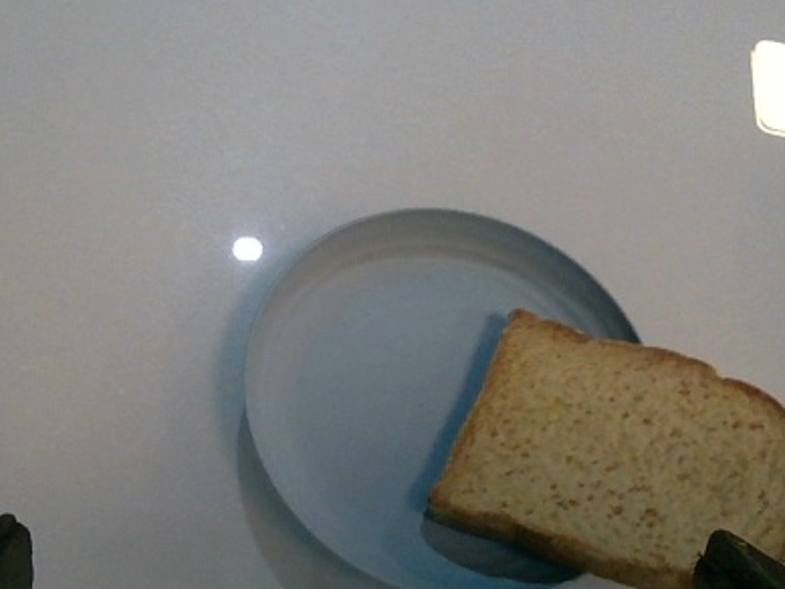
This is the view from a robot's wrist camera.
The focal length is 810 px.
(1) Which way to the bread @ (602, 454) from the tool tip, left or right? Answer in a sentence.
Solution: From the hand's current position, the bread @ (602, 454) is to the right.
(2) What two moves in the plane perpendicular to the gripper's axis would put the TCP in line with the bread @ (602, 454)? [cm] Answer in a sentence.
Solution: It's 12.9 cm right and 13.3 cm down in the gripper's frame.
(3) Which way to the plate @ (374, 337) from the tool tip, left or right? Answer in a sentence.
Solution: From the hand's current position, the plate @ (374, 337) is to the right.
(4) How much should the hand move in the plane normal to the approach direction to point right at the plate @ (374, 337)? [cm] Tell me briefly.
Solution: It's 3.6 cm right and 11.4 cm down.
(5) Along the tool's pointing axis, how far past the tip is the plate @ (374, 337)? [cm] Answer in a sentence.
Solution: Counting only the direction the gripper points, the plate @ (374, 337) is ahead of the jaw tips by 28.3 cm.
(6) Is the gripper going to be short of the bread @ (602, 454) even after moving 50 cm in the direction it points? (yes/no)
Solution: no
